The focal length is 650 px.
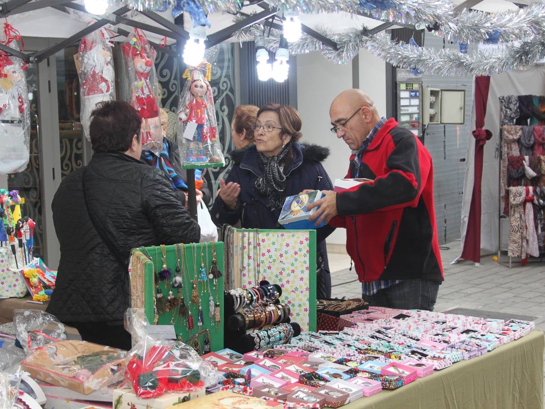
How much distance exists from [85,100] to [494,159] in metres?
6.80

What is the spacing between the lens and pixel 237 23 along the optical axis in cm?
320

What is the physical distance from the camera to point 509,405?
2.78 m

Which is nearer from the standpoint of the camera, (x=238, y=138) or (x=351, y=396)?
(x=351, y=396)

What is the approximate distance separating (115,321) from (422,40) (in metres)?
8.17

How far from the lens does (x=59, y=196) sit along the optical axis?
2.75 metres

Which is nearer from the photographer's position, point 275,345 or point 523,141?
point 275,345

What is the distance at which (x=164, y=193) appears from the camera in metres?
2.66

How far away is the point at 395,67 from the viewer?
9.08 meters

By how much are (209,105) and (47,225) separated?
11.0 ft

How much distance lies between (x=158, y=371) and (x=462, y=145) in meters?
9.77

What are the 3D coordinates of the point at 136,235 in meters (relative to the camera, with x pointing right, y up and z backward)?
(-0.55, -0.13, -2.63)

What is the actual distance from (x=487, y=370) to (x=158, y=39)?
2.66 meters

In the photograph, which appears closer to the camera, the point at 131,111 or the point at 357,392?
the point at 357,392

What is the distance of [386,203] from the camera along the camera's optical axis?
112 inches

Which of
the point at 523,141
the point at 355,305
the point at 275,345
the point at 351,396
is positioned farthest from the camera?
the point at 523,141

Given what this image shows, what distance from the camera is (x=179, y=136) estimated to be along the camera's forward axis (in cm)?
318

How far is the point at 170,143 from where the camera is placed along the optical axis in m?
4.49

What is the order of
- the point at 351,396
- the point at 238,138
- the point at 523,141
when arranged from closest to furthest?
the point at 351,396 → the point at 238,138 → the point at 523,141

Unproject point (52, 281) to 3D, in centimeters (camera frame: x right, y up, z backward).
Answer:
(-127, -44, -373)

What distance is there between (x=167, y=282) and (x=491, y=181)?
7.16 metres

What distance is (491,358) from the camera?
261cm

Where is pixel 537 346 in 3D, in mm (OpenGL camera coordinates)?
(1174, -630, -2885)
